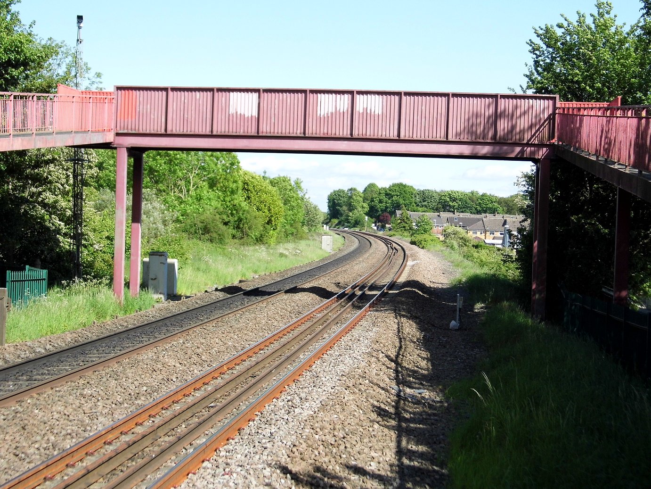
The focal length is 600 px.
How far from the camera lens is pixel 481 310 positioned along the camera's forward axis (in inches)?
705

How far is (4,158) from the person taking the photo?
60.1 ft

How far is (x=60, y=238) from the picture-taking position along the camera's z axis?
70.4 ft

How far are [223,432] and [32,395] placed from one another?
330 cm

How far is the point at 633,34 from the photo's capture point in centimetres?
2289

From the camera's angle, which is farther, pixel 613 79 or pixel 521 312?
pixel 613 79

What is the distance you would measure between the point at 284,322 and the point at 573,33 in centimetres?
1699

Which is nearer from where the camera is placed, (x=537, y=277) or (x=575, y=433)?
(x=575, y=433)

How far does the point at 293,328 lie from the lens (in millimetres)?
14633

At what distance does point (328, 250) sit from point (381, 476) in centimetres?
4416

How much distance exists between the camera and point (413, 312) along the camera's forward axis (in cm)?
1722

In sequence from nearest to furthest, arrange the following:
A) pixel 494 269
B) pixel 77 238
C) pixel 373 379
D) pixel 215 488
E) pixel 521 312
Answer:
pixel 215 488 < pixel 373 379 < pixel 521 312 < pixel 77 238 < pixel 494 269

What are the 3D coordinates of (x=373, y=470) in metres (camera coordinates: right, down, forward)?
(0.52, 2.46, 6.48)

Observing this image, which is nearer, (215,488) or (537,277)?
(215,488)

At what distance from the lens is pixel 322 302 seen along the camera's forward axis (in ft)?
63.3

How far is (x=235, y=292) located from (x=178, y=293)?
1.98m

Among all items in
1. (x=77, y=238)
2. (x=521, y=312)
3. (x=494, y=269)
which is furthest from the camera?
(x=494, y=269)

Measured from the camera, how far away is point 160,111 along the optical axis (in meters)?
17.3

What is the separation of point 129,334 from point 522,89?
18588 mm

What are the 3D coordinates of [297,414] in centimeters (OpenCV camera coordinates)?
(-37, 226, 794)

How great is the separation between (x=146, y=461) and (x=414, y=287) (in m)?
18.0

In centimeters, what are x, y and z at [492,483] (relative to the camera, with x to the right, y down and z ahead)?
(163, 233, 583)

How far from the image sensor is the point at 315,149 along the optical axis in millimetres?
16922
